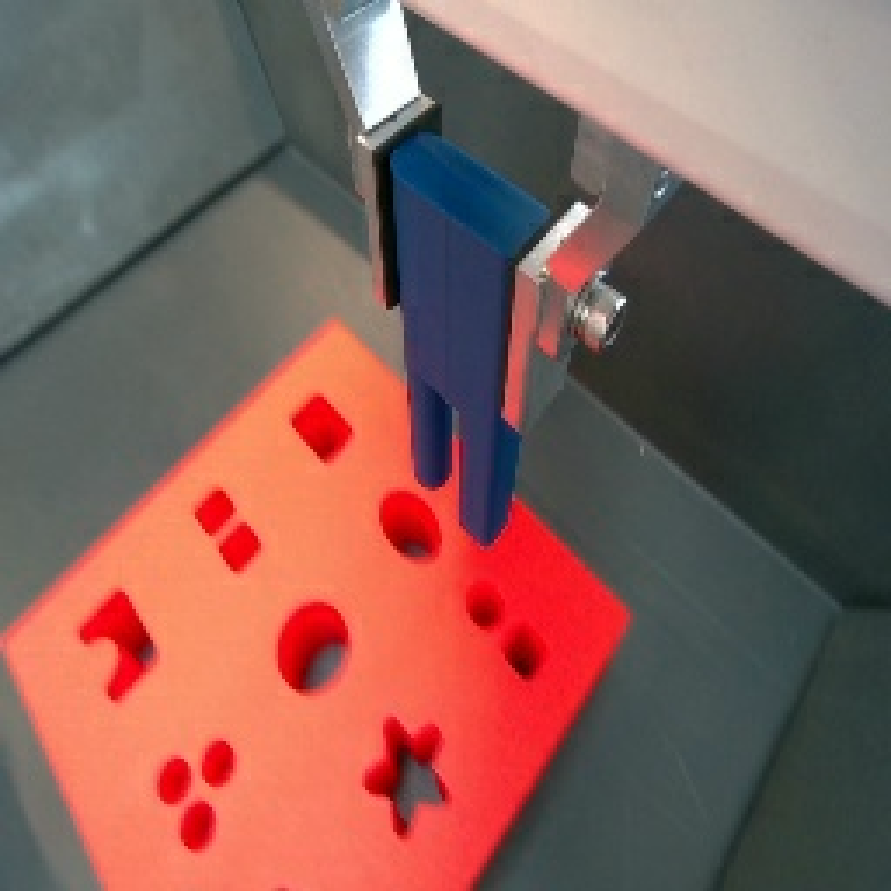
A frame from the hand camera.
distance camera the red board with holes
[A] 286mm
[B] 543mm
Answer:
A
